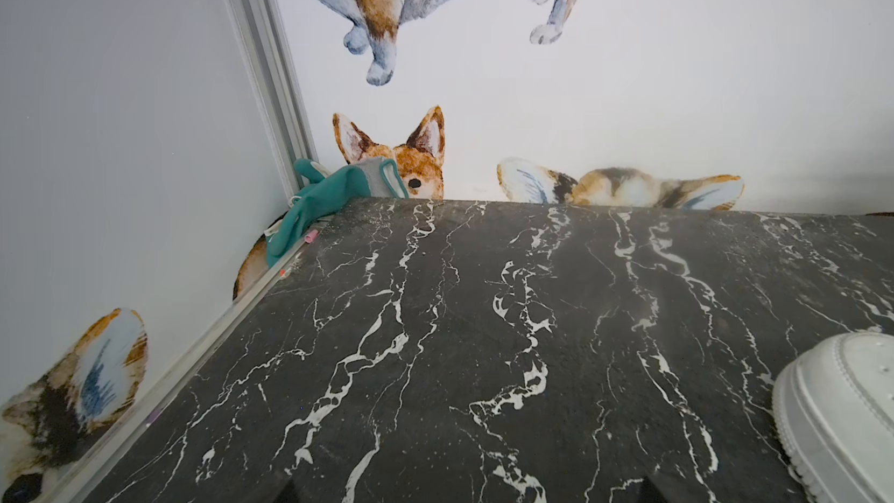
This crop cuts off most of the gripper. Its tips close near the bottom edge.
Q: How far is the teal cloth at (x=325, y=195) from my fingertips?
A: About 0.412 m.
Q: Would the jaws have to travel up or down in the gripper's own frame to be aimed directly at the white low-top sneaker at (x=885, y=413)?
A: Down.
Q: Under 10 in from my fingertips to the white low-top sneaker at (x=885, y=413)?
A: Yes.
